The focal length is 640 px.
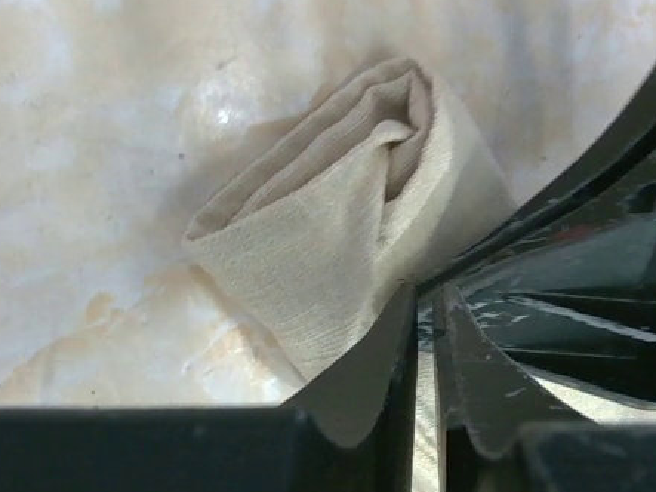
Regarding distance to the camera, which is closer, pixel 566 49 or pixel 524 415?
pixel 524 415

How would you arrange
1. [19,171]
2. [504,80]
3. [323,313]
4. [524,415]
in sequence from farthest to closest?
1. [504,80]
2. [323,313]
3. [19,171]
4. [524,415]

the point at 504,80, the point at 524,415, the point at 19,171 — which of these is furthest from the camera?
the point at 504,80

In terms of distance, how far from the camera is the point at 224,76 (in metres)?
0.166

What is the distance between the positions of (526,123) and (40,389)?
172 mm

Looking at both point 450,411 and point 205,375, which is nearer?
point 450,411

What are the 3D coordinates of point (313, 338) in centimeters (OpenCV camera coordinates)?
(-0.3, 2.4, 17.3)

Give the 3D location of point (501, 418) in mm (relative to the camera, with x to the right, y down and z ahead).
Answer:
(20, 20, 74)

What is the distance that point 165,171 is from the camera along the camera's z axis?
0.536 ft

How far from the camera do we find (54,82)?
147mm

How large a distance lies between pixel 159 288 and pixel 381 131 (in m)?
0.068

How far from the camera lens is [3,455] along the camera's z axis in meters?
0.036

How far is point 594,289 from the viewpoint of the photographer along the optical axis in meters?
0.164

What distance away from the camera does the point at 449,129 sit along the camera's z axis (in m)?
0.168

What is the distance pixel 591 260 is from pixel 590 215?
1.3 centimetres

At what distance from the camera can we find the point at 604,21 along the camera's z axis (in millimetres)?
239

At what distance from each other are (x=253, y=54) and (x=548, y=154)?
0.124m

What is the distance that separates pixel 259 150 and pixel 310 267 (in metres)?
0.035

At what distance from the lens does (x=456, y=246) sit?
0.185 m

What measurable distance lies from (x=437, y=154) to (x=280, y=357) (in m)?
0.074

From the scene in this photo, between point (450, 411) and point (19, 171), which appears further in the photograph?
point (19, 171)

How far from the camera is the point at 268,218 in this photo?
158mm

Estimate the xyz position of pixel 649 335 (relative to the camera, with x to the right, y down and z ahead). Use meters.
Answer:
(0.084, 0.024, 0.158)
